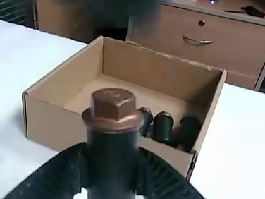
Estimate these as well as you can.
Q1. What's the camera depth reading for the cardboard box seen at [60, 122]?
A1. about 26.4 cm

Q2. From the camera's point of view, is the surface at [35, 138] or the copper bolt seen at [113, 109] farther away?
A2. the surface at [35, 138]

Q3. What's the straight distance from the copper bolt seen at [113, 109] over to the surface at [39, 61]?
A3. about 33.0 cm

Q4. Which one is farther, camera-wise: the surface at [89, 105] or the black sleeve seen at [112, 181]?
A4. the surface at [89, 105]

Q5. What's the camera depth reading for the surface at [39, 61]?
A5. about 41.6 cm

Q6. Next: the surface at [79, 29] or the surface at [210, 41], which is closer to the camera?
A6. the surface at [210, 41]

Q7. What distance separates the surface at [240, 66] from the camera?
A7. about 115.5 cm

